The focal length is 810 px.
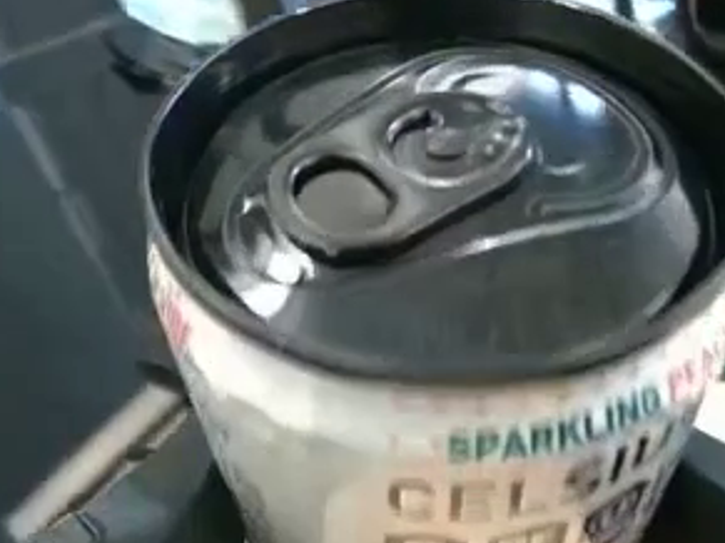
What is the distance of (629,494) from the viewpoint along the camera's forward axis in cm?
7.4

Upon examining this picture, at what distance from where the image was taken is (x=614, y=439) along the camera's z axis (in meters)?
0.067

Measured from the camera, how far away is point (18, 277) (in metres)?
2.386

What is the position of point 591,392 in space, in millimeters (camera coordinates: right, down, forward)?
(18, 10, 64)

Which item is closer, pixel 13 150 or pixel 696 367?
pixel 696 367

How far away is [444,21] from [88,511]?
0.203ft

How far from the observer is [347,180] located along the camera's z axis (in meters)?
0.077

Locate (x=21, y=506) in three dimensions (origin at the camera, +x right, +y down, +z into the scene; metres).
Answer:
(-0.991, 0.685, 2.338)

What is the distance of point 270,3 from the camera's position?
49.5 centimetres

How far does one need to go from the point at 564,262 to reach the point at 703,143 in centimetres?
2.1

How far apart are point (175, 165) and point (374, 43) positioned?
2.7cm

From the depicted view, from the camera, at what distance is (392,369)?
6.2 centimetres

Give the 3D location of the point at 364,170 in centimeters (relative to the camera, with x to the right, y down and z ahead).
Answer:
(0.0, -0.9, 7.6)

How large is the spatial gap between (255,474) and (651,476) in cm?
3.7

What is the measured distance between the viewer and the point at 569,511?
0.072 m

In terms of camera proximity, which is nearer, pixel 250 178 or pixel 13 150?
pixel 250 178

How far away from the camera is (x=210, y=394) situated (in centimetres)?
7.3

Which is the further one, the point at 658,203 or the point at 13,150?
the point at 13,150

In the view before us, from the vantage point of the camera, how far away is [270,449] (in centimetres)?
7.1

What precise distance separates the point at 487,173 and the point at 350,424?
2.7 cm
